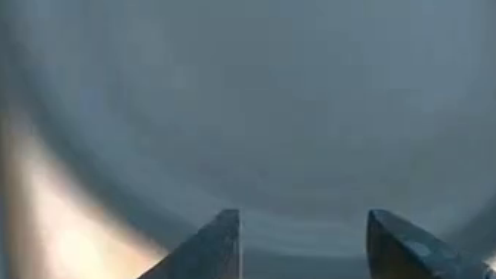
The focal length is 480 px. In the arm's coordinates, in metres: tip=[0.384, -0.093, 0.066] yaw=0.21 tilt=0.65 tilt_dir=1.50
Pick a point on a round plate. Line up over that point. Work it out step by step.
Round plate: at (316, 50)
Going straight down, the gripper lands at: (252, 244)
Gap right in the picture: about 0.026 m
Gap up in the picture: about 0.080 m
Picture right, in the arm's axes = (cos(yaw), sin(yaw)) = (cos(0.21), sin(0.21)) = (0.978, 0.208)
Picture up, in the arm's axes = (-sin(yaw), cos(yaw)) = (-0.208, 0.978)
Move = gap right * picture right + gap up * picture up = 0.026 * (0.978, 0.208) + 0.080 * (-0.208, 0.978) = (0.009, 0.084) m
Target = tip + move = (0.384, -0.093) + (0.009, 0.084) = (0.393, -0.009) m
Distance to move = sqrt(0.009^2 + 0.084^2) = 0.084 m
Lined up before moving (within 0.02 m)? 0.084 >= 0.02, so no
